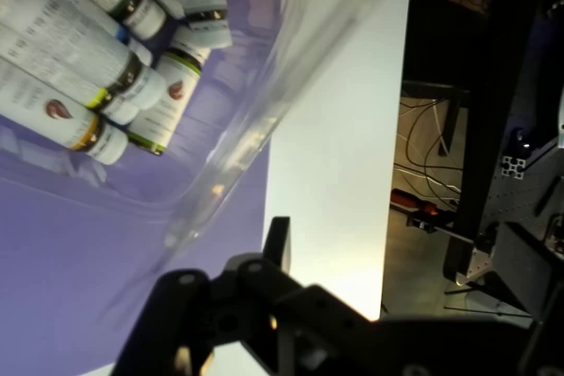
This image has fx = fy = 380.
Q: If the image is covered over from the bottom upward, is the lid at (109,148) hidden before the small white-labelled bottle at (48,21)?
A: Yes.
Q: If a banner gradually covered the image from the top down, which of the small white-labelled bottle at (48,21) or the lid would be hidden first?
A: The small white-labelled bottle.
